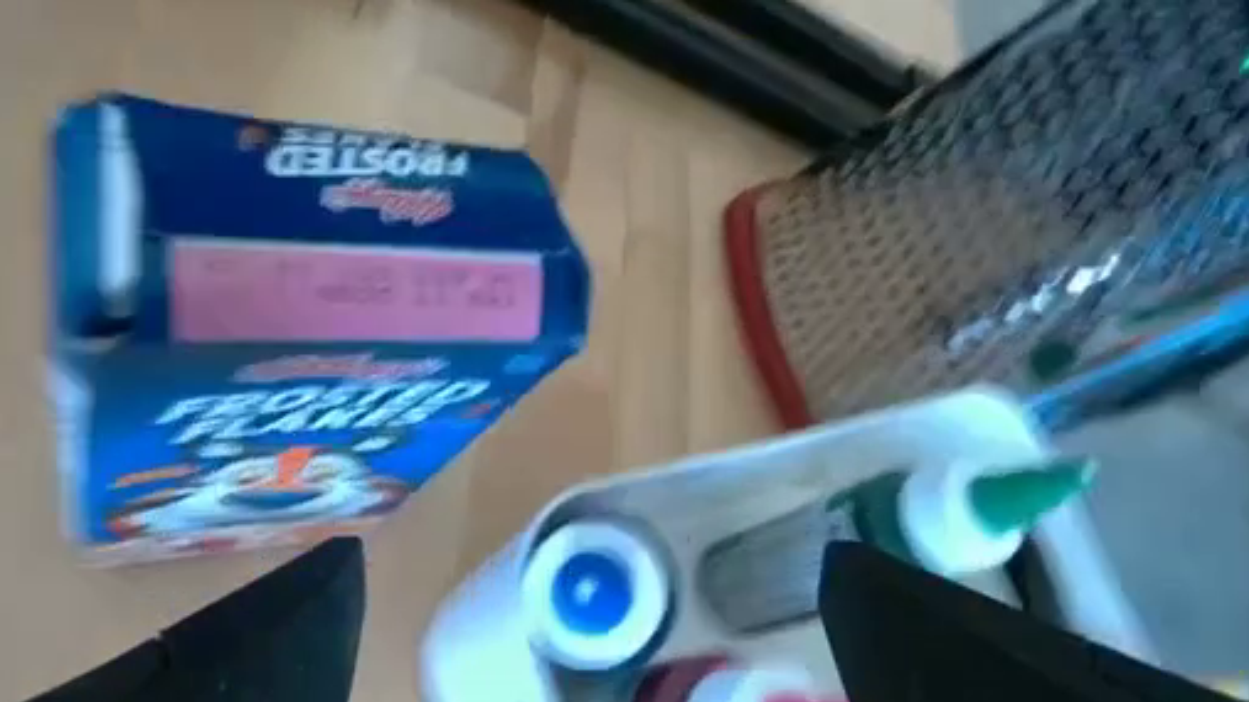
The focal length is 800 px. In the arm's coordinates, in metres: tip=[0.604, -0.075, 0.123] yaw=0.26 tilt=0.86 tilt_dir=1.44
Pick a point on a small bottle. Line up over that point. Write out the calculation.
Small bottle: at (592, 582)
Where the gripper would land: (368, 681)
Offset right in the image ≈ 0.024 m
Offset up in the image ≈ 0.011 m
Image right, in the arm's axes = (cos(yaw), sin(yaw)) = (cos(0.26), sin(0.26)) = (0.966, 0.257)
Image up, in the arm's axes = (-sin(yaw), cos(yaw)) = (-0.257, 0.966)
Move = offset right * image right + offset up * image up = 0.024 * (0.966, 0.257) + 0.011 * (-0.257, 0.966) = (0.020, 0.017) m
New position = tip + move = (0.604, -0.075) + (0.020, 0.017) = (0.624, -0.058) m
Length of the move = sqrt(0.020^2 + 0.017^2) = 0.026 m
Lined up already (within 0.02 m)? 0.026 >= 0.02, so no
